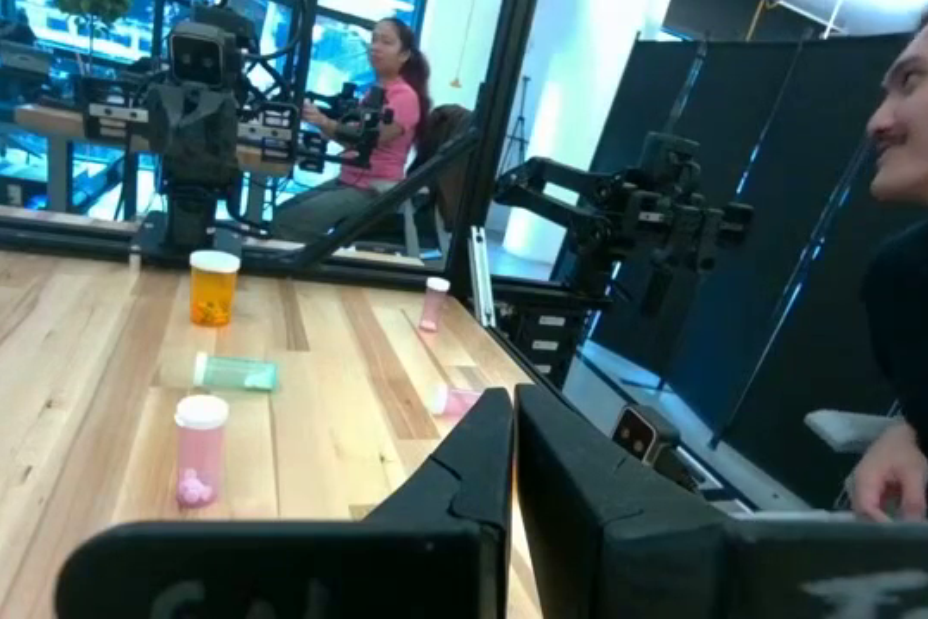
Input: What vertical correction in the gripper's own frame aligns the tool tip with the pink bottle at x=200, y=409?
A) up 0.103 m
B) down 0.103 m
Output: B) down 0.103 m
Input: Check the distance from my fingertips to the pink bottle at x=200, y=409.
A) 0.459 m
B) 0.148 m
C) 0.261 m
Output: C) 0.261 m
